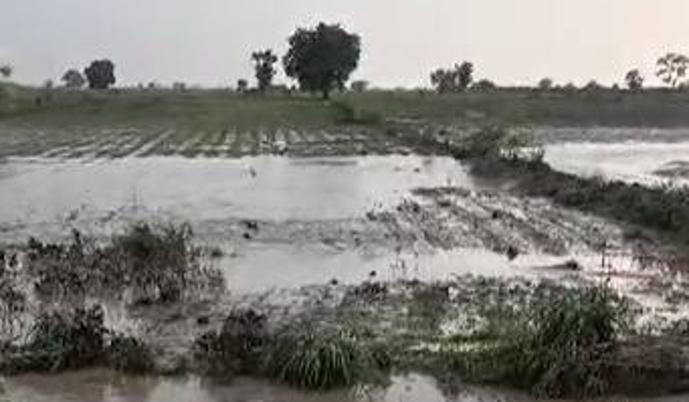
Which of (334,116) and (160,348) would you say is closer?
(160,348)

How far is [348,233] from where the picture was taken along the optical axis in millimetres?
21559

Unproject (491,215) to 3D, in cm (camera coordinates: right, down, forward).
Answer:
(261, 26, 2362)

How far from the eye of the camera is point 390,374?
11.6m

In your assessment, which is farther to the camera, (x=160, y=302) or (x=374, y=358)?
(x=160, y=302)

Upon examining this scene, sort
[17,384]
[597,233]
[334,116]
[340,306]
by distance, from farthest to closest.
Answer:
[334,116] → [597,233] → [340,306] → [17,384]

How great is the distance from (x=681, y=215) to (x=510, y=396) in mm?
10912

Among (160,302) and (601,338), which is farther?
(160,302)

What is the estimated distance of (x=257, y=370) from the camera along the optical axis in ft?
37.8

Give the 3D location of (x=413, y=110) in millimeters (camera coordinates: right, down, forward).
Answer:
(3683, -4886, 71919)

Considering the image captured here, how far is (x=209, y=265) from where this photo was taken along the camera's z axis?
17.8 metres

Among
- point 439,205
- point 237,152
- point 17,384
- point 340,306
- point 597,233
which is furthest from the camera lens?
point 237,152

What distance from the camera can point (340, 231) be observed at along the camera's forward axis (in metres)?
21.8

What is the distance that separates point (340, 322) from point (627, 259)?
20.9 feet

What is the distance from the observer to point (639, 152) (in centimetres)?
4269

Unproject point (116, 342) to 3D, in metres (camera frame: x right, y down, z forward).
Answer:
(-2.10, 1.30, 11.97)

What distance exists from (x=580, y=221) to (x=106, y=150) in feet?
77.1

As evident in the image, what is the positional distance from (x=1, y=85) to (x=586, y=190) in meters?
53.0

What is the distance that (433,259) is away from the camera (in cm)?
1846

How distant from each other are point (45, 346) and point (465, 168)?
79.6 ft

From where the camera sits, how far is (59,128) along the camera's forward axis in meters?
57.2

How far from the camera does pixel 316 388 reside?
1109 cm

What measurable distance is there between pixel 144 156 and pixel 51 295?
25.3 m
